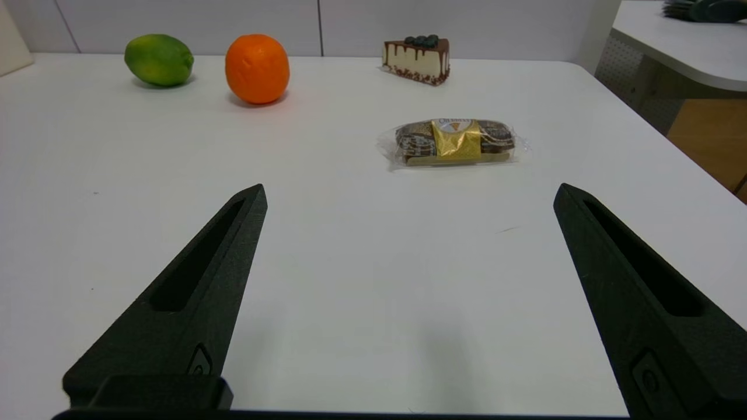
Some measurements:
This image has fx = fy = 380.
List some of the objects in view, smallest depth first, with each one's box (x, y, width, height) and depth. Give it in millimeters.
- wrapped chocolate pastry: [379, 118, 140, 49]; 335 mm
- orange fruit: [225, 34, 65, 70]; 426 mm
- green lime: [124, 34, 70, 52]; 471 mm
- cake slice: [382, 35, 67, 51]; 496 mm

